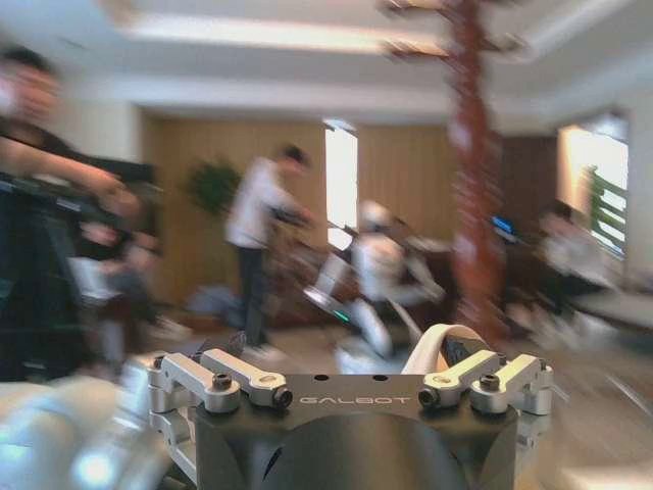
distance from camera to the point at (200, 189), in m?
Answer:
Looks like 4.098 metres.
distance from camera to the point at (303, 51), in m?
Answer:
Looks like 3.407 metres.
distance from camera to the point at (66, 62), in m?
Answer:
Looks like 3.605 metres.
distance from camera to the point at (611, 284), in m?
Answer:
Looks like 3.266 metres.
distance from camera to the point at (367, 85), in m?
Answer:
Looks like 4.252 metres.
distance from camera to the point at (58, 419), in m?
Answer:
Looks like 0.306 metres.
